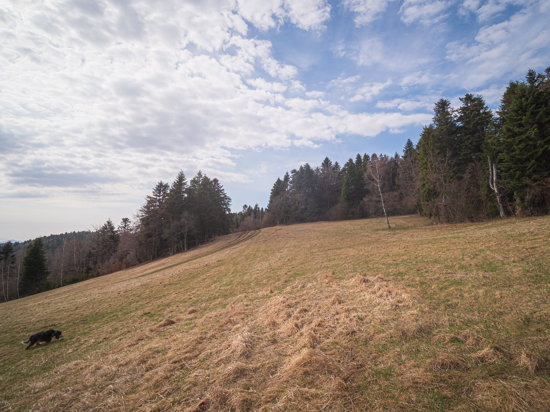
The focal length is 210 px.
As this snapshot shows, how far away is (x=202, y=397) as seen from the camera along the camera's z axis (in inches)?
160

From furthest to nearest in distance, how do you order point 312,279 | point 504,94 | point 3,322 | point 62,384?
1. point 504,94
2. point 3,322
3. point 312,279
4. point 62,384

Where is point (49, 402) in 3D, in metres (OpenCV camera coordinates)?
(-5.13, 4.51, 5.12)

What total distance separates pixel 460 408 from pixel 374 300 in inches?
168

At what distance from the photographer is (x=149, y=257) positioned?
159 feet

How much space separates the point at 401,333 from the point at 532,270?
6.12 m

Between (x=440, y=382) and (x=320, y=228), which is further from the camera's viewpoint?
(x=320, y=228)

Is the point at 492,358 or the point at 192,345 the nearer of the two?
the point at 492,358

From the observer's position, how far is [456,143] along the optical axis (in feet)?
102

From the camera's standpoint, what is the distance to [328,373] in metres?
4.00

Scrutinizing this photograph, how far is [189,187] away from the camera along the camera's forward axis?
2078 inches

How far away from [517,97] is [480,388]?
3258 centimetres

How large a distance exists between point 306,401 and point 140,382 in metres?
3.99

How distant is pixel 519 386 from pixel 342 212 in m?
55.5

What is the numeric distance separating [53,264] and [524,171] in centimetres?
10037

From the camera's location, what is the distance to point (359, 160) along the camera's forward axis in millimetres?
68373

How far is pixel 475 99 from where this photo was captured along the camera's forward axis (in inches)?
1191

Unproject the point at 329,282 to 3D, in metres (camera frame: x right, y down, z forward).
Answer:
(2.64, 3.68, 10.02)

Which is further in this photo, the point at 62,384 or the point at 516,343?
the point at 62,384

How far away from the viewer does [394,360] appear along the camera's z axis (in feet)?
13.0

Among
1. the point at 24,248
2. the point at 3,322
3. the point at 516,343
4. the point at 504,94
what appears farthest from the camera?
the point at 24,248

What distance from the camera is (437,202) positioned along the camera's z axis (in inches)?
1067

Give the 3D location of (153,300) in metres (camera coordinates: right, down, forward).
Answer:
(-7.71, 6.12, 14.06)
